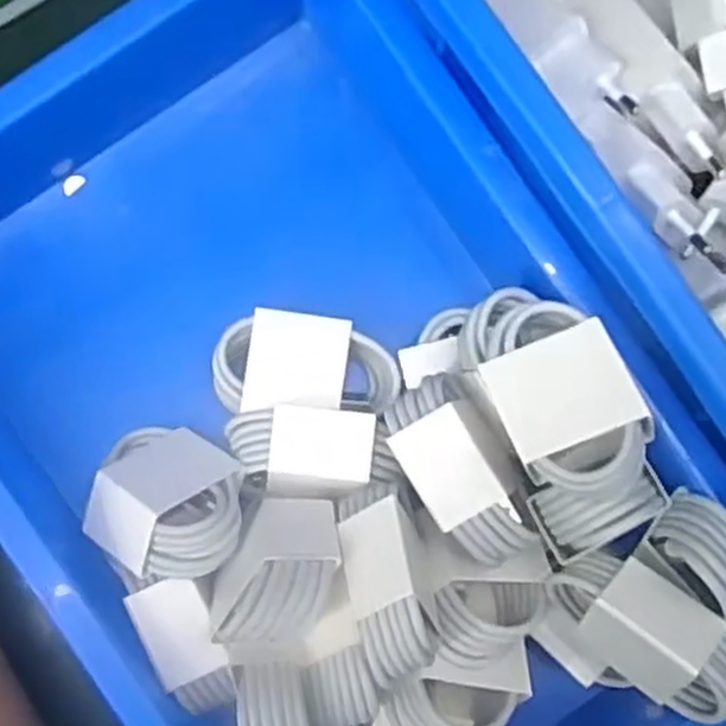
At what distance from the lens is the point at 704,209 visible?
0.302m

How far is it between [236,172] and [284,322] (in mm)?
74

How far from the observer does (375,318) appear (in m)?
0.362

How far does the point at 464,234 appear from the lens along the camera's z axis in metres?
0.349

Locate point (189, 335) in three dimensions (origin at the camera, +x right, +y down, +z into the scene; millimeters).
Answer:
(-71, -11, 362)

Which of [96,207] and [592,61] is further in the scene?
[96,207]

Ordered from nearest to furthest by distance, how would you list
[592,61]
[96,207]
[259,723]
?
[259,723] → [592,61] → [96,207]

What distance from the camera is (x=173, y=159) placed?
0.354 metres

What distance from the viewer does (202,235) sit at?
361mm

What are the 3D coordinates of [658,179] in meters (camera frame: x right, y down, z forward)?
(0.094, -0.058, 0.297)

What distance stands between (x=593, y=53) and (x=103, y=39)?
16.1 centimetres

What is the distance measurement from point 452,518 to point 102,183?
0.617 ft

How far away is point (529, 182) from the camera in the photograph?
295 millimetres

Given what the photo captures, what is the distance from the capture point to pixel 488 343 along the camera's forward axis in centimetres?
28.3

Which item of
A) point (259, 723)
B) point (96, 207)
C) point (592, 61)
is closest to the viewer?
point (259, 723)

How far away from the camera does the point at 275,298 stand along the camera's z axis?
365 mm

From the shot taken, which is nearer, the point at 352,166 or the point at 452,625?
the point at 452,625

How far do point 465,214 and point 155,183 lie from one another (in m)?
0.121

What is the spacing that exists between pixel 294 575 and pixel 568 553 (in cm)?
9.1

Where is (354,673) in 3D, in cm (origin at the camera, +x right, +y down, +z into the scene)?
(-0.3, 10.1, 28.2)

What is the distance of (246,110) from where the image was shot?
0.355 metres

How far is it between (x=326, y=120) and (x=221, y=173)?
0.046m

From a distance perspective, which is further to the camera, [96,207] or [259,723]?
[96,207]
